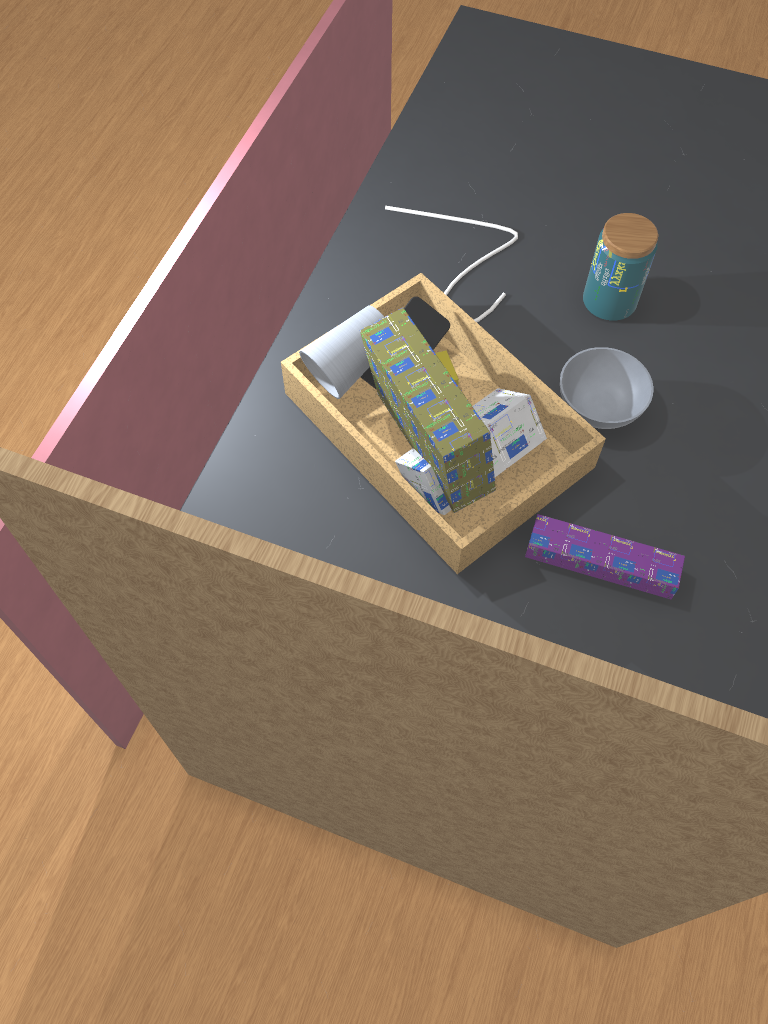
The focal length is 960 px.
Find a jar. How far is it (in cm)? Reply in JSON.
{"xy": [620, 266], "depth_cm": 137.5}
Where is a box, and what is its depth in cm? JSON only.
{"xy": [605, 556], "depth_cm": 124.8}
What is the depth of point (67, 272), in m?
2.424
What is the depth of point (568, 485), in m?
1.330
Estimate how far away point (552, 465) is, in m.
1.354
